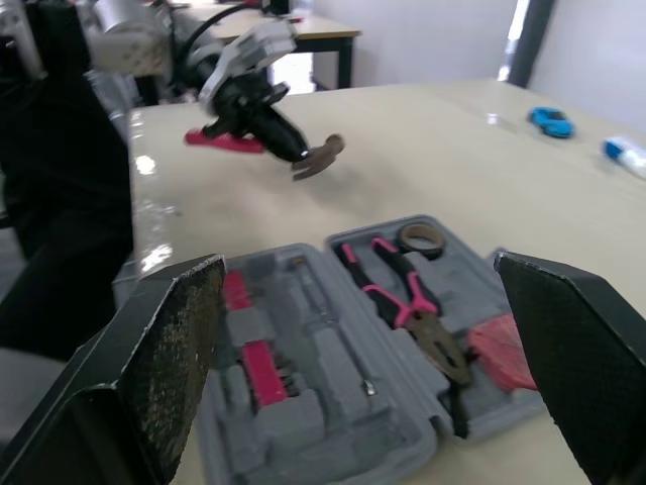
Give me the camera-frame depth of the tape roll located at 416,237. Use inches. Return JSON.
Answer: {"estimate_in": 13.8}
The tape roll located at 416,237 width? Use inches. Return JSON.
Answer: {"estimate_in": 1.6}
